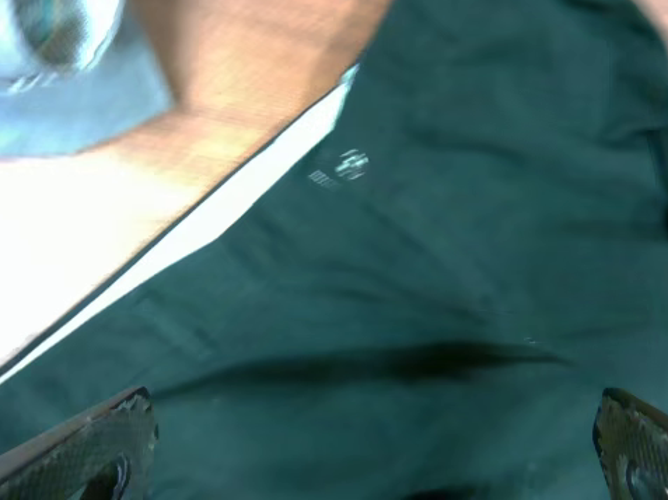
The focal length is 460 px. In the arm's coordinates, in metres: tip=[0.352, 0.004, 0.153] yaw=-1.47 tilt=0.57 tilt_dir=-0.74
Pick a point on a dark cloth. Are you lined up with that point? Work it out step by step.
Dark cloth: at (488, 264)
Spot straight below the gripper: (243, 287)
Offset right in the image ≈ 0.166 m
Offset up in the image ≈ 0.005 m
Image right, in the arm's axes = (cos(yaw), sin(yaw)) = (cos(-1.47), sin(-1.47)) = (0.101, -0.995)
Image up, in the arm's axes = (-sin(yaw), cos(yaw)) = (0.995, 0.101)
Move = offset right * image right + offset up * image up = 0.166 * (0.101, -0.995) + 0.005 * (0.995, 0.101) = (0.022, -0.165) m
New position = tip + move = (0.352, 0.004) + (0.022, -0.165) = (0.374, -0.161) m
Distance to move = sqrt(0.022^2 + (-0.165)^2) = 0.166 m
Lined up (within 0.02 m)? 0.166 >= 0.02, so no
